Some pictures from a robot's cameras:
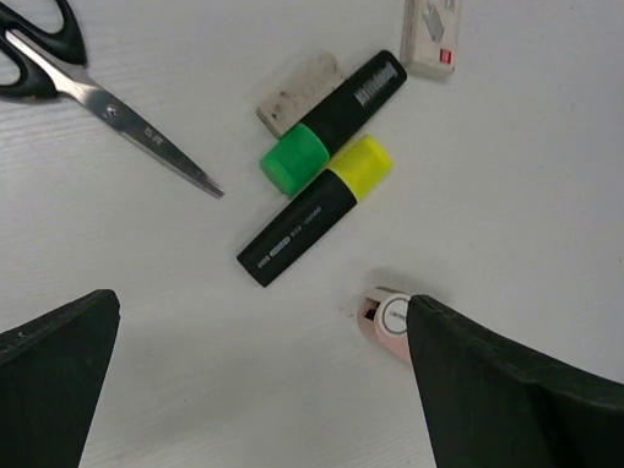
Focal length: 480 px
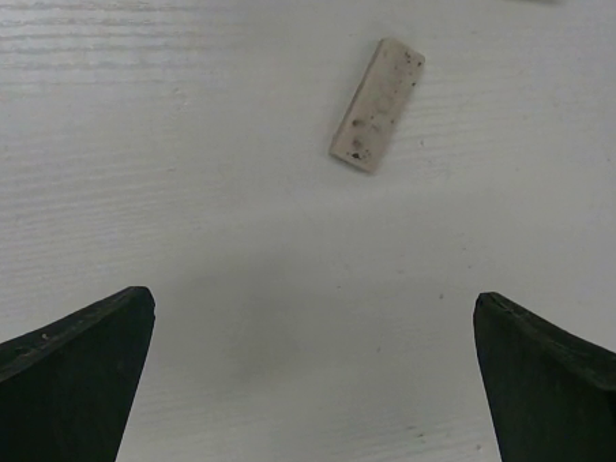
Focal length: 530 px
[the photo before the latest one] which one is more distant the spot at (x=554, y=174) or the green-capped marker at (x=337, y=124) the spot at (x=554, y=174)
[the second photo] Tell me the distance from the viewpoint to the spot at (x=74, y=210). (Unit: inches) 8.4 inches
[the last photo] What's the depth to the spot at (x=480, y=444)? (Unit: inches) 10.8 inches
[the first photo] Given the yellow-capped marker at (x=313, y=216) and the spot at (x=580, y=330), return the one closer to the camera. the yellow-capped marker at (x=313, y=216)
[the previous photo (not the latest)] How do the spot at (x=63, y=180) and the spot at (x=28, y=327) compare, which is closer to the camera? the spot at (x=28, y=327)
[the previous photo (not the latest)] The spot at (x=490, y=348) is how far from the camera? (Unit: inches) 3.9 inches
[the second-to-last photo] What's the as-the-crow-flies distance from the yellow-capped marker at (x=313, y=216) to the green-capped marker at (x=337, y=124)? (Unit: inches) 2.1 inches
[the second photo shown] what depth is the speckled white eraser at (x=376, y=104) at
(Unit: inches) 8.7 inches
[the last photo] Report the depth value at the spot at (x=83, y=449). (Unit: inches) 4.4 inches
